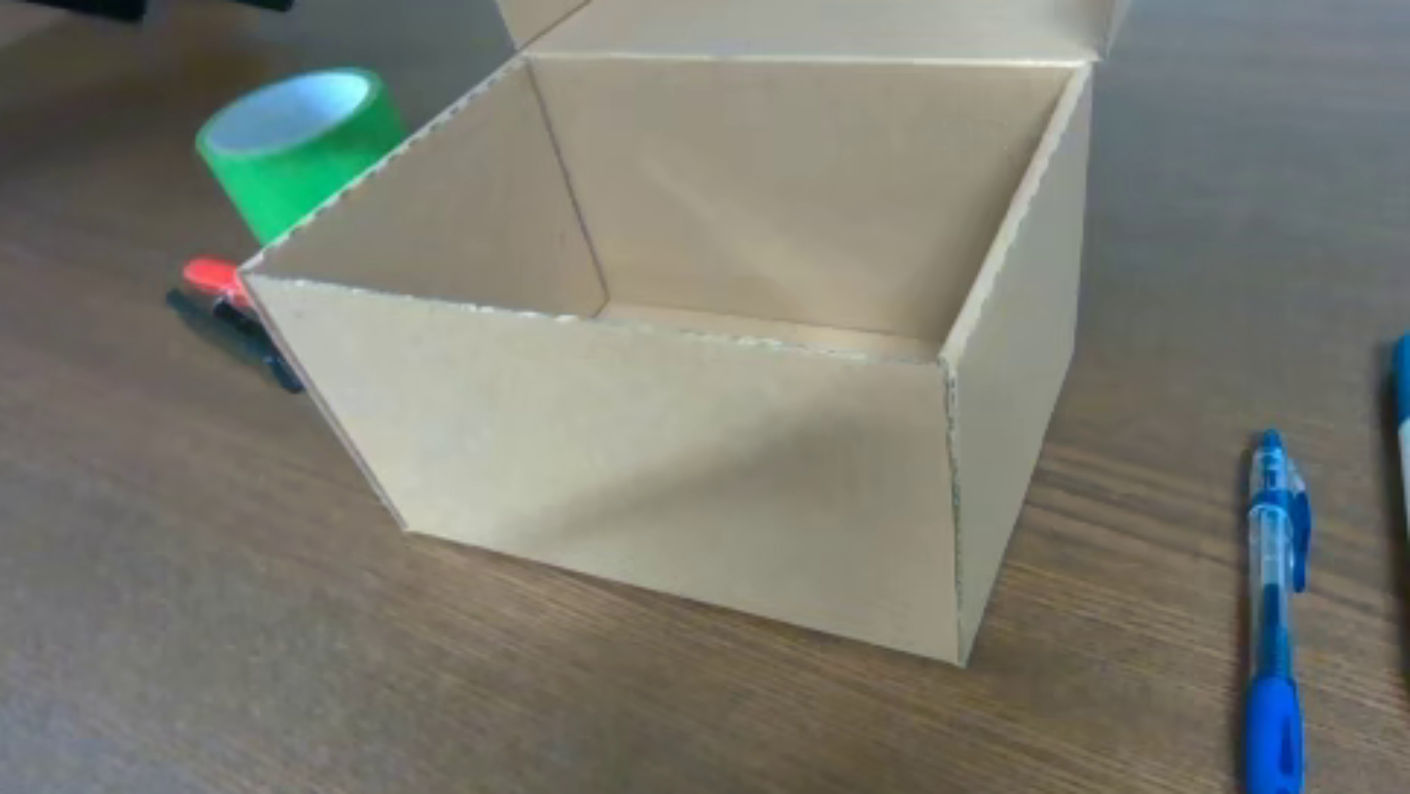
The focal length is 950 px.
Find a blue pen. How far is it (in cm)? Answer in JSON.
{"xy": [1277, 488], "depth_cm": 26.4}
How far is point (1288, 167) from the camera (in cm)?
38.3
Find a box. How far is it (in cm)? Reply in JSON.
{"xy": [719, 272], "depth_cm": 35.6}
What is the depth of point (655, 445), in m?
0.233
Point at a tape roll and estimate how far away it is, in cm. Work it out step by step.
Pixel: (305, 132)
Edge pixels: (226, 188), (382, 84)
Size in pixels = √((382 - 226)² + (188 - 84)²) = 187 px
Physical size ≈ 8.7 cm
Depth = focal length × physical size / size in pixels = 950 × 8.7 / 187 = 44.2 cm
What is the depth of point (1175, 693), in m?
0.238
